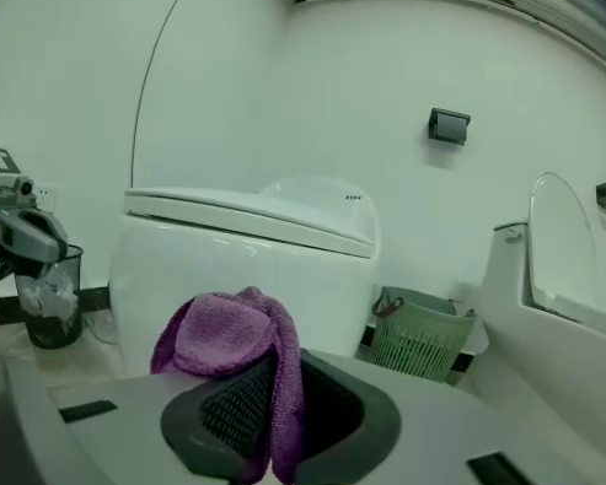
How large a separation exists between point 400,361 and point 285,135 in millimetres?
1203

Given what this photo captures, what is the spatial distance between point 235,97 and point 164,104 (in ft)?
1.626

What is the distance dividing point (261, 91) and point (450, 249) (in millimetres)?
1484

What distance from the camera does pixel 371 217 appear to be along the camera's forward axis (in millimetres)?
496

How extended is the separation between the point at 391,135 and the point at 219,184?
37.71 inches

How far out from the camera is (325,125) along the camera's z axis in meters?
0.942

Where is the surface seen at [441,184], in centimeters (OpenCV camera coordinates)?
(62.7, -26.5, 73.4)

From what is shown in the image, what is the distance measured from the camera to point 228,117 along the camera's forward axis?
37.00 inches

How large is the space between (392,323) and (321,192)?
46.9 centimetres

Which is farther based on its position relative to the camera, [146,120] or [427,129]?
[427,129]

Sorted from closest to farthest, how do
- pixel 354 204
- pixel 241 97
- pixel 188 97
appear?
pixel 354 204 < pixel 188 97 < pixel 241 97

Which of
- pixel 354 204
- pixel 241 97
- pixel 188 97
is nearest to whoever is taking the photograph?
pixel 354 204

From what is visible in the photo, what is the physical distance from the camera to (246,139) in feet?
3.685

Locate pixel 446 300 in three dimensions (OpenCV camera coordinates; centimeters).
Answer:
(62.4, 23.7, 68.1)

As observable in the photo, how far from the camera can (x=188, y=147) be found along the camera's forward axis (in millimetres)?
767

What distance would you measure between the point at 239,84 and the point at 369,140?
0.875m

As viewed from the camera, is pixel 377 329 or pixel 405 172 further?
pixel 405 172

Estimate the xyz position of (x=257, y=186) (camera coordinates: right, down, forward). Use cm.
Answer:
(-26.9, -34.3, 107.6)

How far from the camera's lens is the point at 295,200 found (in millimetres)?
597

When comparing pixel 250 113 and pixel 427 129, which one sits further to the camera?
pixel 250 113

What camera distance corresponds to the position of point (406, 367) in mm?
466

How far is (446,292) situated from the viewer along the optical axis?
69.5 cm

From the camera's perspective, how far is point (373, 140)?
0.853 metres
